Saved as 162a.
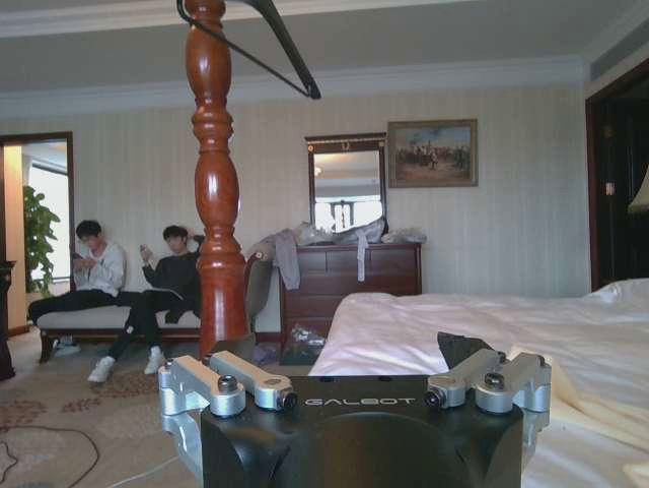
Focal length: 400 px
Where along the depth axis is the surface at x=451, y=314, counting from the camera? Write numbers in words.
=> four feet
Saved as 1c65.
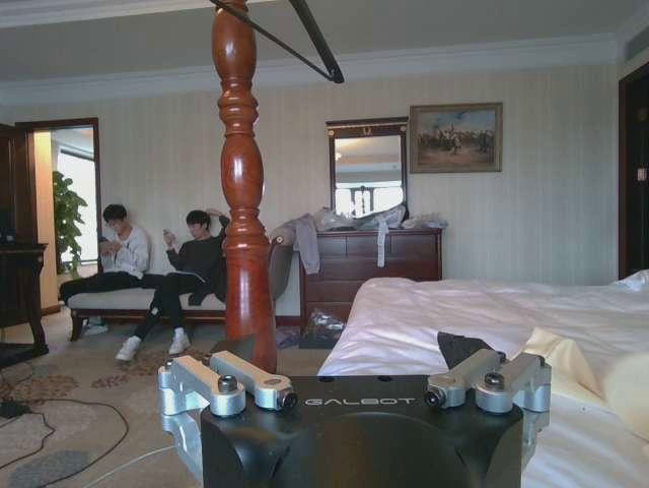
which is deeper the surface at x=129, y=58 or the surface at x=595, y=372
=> the surface at x=129, y=58
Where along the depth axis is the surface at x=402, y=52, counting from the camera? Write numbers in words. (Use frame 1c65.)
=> twelve feet
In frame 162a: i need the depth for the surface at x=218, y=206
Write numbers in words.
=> two feet
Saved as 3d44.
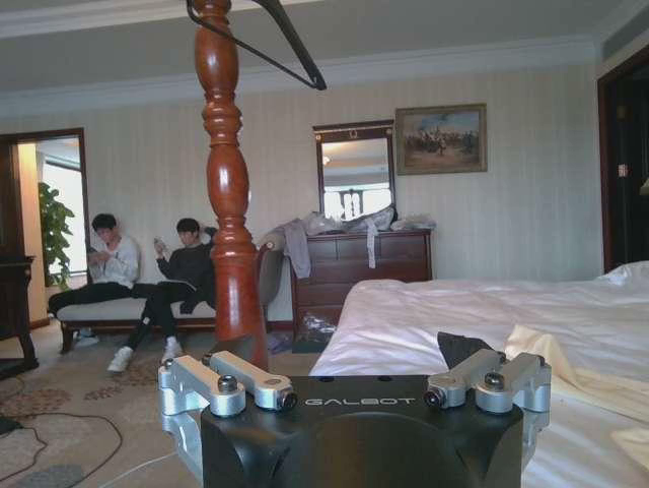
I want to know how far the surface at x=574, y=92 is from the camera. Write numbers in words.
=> twelve feet
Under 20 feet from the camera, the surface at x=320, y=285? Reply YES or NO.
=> YES
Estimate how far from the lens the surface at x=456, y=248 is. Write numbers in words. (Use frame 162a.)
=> twelve feet
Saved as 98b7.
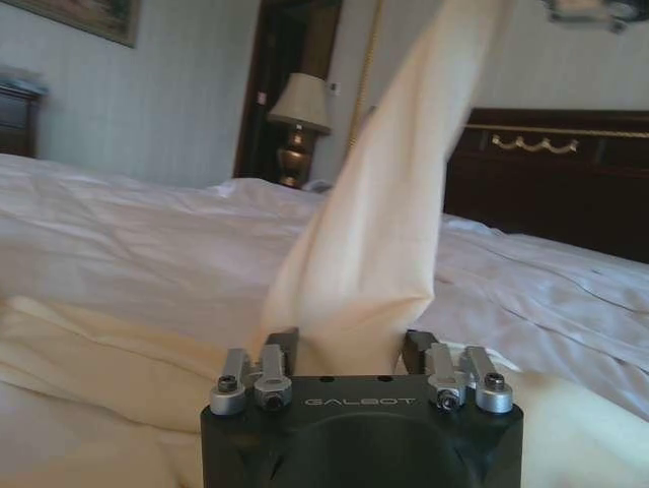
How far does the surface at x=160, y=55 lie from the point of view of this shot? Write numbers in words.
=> ten feet
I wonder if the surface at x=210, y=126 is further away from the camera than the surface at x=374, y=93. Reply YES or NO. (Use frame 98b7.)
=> YES
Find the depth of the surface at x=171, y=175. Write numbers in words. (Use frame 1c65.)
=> thirteen feet
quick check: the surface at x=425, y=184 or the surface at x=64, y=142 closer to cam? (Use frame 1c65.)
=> the surface at x=425, y=184
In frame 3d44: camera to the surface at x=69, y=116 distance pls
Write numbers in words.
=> thirteen feet
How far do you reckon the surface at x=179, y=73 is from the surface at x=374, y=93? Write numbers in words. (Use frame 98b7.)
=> six feet
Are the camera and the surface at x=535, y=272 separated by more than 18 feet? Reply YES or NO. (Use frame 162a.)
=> NO
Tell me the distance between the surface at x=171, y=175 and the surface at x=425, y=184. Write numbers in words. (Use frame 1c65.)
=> eight feet
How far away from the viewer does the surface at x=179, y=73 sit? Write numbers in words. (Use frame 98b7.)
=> eleven feet
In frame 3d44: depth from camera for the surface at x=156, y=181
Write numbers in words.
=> thirteen feet
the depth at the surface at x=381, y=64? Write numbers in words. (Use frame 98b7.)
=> eight feet
